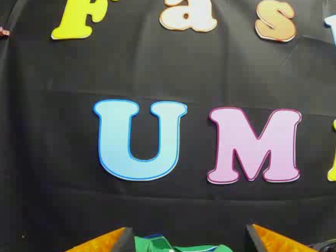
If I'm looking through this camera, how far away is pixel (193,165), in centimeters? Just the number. 97.4
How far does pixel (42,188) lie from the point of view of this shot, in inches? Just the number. 38.0
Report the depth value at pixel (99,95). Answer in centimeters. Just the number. 100.1
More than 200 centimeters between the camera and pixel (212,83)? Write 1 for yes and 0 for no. 0
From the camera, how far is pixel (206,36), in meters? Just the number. 1.040
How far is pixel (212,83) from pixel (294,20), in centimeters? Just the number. 61.8
